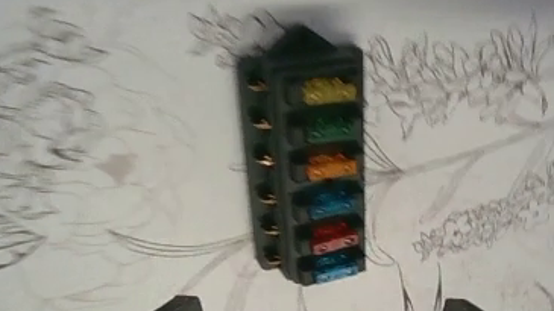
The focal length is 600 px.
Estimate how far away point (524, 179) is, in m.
0.318
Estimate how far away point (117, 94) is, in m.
0.221
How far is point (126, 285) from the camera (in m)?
0.257
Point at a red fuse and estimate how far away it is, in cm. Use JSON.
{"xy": [334, 235], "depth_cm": 24.7}
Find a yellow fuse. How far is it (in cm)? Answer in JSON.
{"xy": [321, 91], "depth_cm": 21.6}
